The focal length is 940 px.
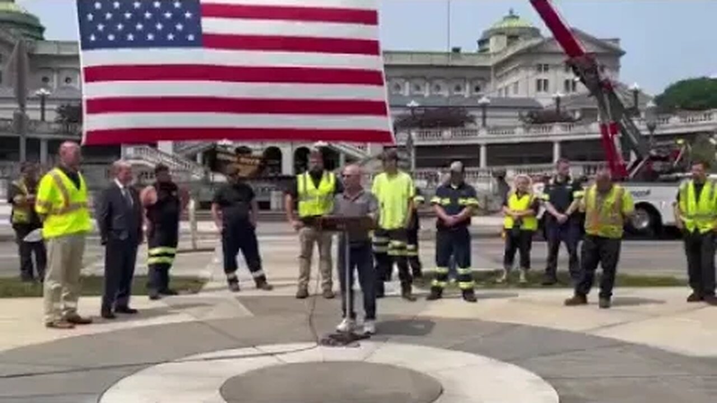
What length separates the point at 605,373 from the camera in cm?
744

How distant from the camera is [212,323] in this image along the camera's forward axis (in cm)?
974

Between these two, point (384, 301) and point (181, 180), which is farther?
point (181, 180)

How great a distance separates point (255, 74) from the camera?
11211 millimetres

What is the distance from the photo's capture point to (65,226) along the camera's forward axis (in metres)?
9.48

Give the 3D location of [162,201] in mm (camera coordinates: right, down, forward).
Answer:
(-2459, -4, 11820)

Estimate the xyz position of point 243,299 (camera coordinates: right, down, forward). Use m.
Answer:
(-1.41, 1.19, 11.53)

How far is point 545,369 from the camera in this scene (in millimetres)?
7547

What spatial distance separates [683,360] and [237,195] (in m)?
6.07

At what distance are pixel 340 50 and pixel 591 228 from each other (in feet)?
12.1

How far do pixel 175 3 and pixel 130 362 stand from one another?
4.83m

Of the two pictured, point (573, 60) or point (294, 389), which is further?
point (573, 60)

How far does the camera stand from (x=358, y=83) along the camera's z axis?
11.5m

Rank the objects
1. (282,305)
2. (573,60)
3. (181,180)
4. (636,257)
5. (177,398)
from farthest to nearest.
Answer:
(181,180) > (573,60) > (636,257) > (282,305) > (177,398)

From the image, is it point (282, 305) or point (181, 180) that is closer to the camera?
point (282, 305)

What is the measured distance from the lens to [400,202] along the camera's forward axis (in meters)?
11.3

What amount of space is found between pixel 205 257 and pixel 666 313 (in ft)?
34.1

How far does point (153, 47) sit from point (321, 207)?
8.98ft

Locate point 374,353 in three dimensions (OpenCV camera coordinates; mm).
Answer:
(137, 1303, 8086)

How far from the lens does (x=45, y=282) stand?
31.3ft

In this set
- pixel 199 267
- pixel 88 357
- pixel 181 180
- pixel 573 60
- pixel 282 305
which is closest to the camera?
pixel 88 357

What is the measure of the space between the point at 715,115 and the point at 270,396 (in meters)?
77.1

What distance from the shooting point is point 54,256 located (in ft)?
31.1
